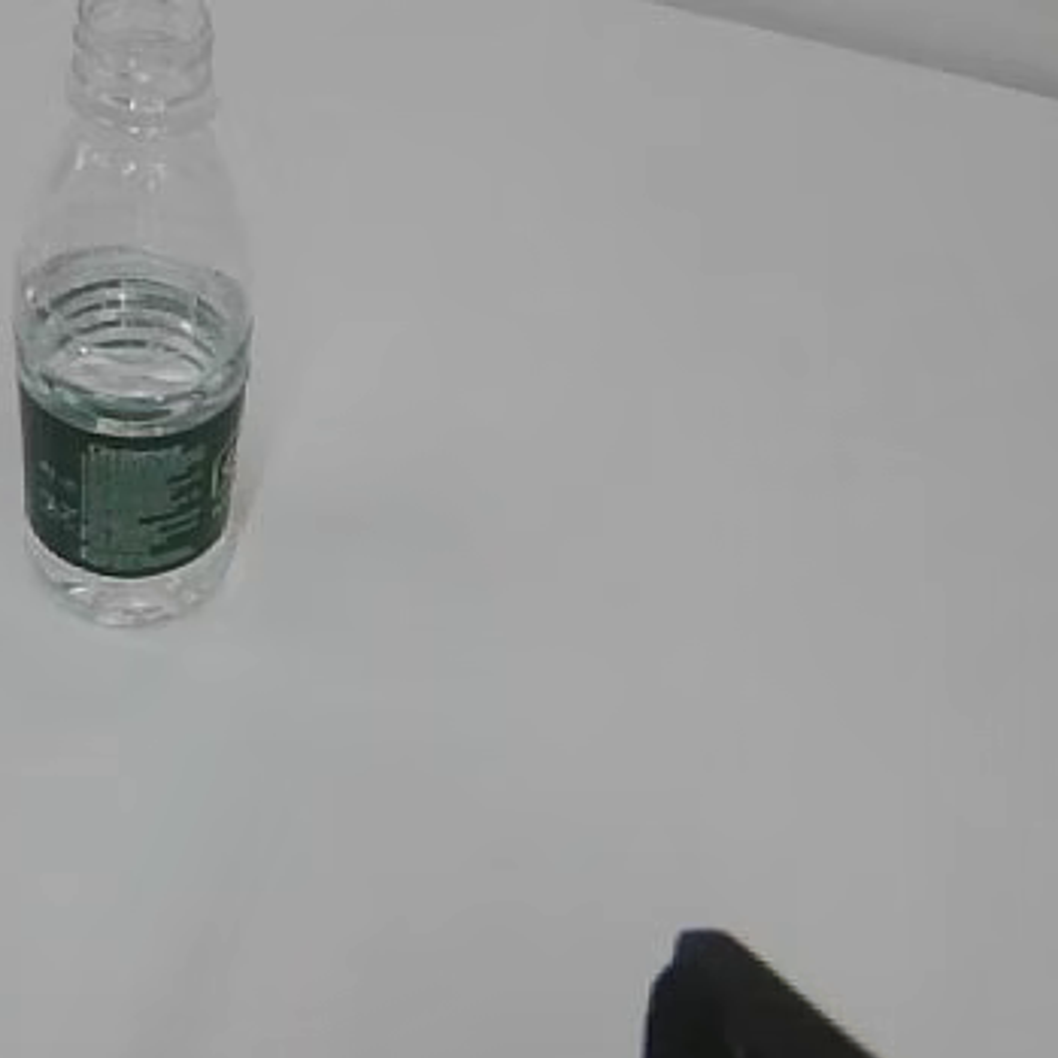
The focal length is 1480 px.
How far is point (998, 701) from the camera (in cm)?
45.7
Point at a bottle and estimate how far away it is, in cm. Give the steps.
Pixel: (134, 347)
Edge pixels: (16, 312), (250, 312)
Apparent span = 250 - 16 = 234 px
Real span ~ 5.7 cm
Distance = focal length * real span / apparent span = 1480 * 5.7 / 234 = 36.1 cm
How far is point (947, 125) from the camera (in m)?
0.66
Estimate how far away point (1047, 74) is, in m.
0.70
